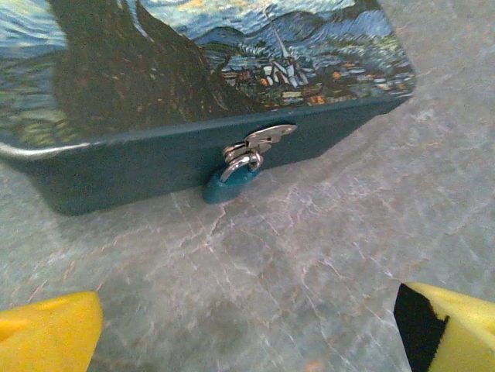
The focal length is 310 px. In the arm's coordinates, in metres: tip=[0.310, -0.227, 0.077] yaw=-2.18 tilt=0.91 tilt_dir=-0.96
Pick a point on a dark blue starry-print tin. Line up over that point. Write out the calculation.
Dark blue starry-print tin: pixel (232, 70)
Going straight down, the gripper lands at: (196, 302)
Error right in the picture ≈ -0.011 m (as if seen from straight overhead; perspective puts the point's pixel right of the landing spot)
Error up in the picture ≈ 0.075 m
Picture right, in the arm's axes = (cos(yaw), sin(yaw)) = (cos(-2.18), sin(-2.18)) = (-0.572, -0.820)
Picture up, in the arm's axes = (-sin(yaw), cos(yaw)) = (0.820, -0.572)
Move = error right × picture right + error up × picture up = -0.011 × (-0.572, -0.820) + 0.075 × (0.820, -0.572) = (0.068, -0.034) m
Goal = tip + move = (0.310, -0.227) + (0.068, -0.034) = (0.378, -0.261) m
Length of the move = √(0.068² + (-0.034)²) = 0.076 m
Lined up before the move (within 0.02 m)? 0.076 ≥ 0.02, so no
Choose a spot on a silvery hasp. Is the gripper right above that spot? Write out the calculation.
Silvery hasp: pixel (259, 142)
Going straight down, the gripper lands at: (196, 302)
Error right in the picture ≈ 0.007 m
Error up in the picture ≈ 0.058 m
Picture right, in the arm's axes = (cos(yaw), sin(yaw)) = (cos(-2.18), sin(-2.18)) = (-0.572, -0.820)
Picture up, in the arm's axes = (-sin(yaw), cos(yaw)) = (0.820, -0.572)
Move = error right × picture right + error up × picture up = 0.007 × (-0.572, -0.820) + 0.058 × (0.820, -0.572) = (0.044, -0.039) m
Goal = tip + move = (0.310, -0.227) + (0.044, -0.039) = (0.354, -0.266) m
Length of the move = √(0.044² + (-0.039)²) = 0.059 m
Lined up (within 0.02 m)? 0.059 ≥ 0.02, so no
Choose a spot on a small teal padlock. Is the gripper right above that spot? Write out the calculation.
Small teal padlock: pixel (227, 186)
Going straight down, the gripper lands at: (196, 302)
Error right in the picture ≈ 0.007 m
Error up in the picture ≈ 0.053 m
Picture right, in the arm's axes = (cos(yaw), sin(yaw)) = (cos(-2.18), sin(-2.18)) = (-0.572, -0.820)
Picture up, in the arm's axes = (-sin(yaw), cos(yaw)) = (0.820, -0.572)
Move = error right × picture right + error up × picture up = 0.007 × (-0.572, -0.820) + 0.053 × (0.820, -0.572) = (0.039, -0.036) m
Goal = tip + move = (0.310, -0.227) + (0.039, -0.036) = (0.349, -0.263) m
Length of the move = √(0.039² + (-0.036)²) = 0.053 m
Lined up (within 0.02 m)? 0.053 ≥ 0.02, so no
